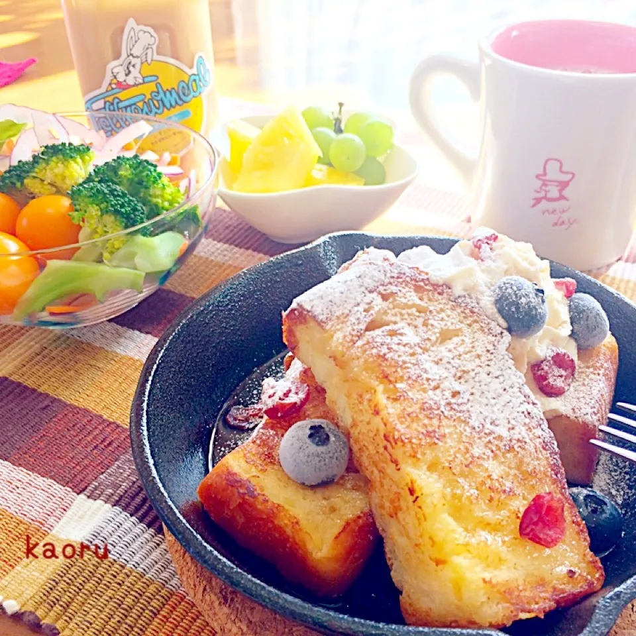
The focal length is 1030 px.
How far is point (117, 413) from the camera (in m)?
0.384
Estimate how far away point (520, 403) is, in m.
0.330
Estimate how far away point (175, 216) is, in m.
0.414
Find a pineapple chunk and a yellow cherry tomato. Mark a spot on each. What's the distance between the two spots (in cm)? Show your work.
Pineapple chunk: at (279, 156), depth ≈ 46.3 cm
Yellow cherry tomato: at (48, 225), depth ≈ 40.9 cm
Offset across the image ≈ 9.7 cm
Depth offset = 46.3 - 40.9 = 5.4 cm
Distance = sqrt(offset across the image^2 + depth offset^2) = sqrt(9.7^2 + 5.4^2) = 11.1 cm
